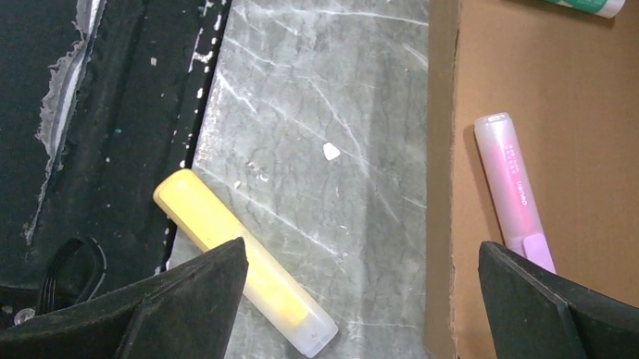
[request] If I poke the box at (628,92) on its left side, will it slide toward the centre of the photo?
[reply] No.
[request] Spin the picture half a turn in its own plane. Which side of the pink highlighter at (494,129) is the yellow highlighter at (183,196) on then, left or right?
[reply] Right.
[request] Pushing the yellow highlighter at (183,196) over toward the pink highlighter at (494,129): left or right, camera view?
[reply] Right.
